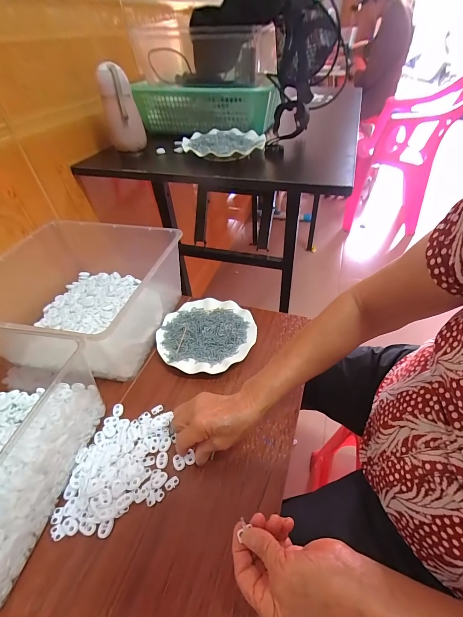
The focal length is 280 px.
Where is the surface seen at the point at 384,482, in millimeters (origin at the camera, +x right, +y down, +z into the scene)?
(172, 197, 281)

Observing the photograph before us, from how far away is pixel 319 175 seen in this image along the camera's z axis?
4.891ft

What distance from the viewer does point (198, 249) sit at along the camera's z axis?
0.88m

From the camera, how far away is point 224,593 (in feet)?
0.89

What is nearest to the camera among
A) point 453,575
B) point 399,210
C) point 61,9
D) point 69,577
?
point 453,575

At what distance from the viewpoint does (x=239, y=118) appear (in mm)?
772

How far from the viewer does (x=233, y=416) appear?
335 millimetres

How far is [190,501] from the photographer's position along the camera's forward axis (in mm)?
342

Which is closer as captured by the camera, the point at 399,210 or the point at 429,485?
the point at 429,485

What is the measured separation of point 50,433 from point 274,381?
303 mm

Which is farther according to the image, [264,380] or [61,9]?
[61,9]

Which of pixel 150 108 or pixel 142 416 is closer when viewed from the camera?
pixel 142 416

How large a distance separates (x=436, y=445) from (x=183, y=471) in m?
0.31

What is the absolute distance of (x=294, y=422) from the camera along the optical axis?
1.341ft

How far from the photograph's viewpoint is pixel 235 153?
2.106 ft

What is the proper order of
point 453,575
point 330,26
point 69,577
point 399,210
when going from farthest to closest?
1. point 399,210
2. point 330,26
3. point 69,577
4. point 453,575

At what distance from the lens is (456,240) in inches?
9.04

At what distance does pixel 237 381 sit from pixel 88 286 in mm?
414

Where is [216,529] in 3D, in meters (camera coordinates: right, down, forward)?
(-0.018, 0.276, 0.317)

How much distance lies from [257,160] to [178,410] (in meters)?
0.55

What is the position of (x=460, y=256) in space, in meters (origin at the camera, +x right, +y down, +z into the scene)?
(0.189, -0.040, 0.226)

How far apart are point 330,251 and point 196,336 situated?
156.7 centimetres

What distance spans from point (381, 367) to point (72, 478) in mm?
483
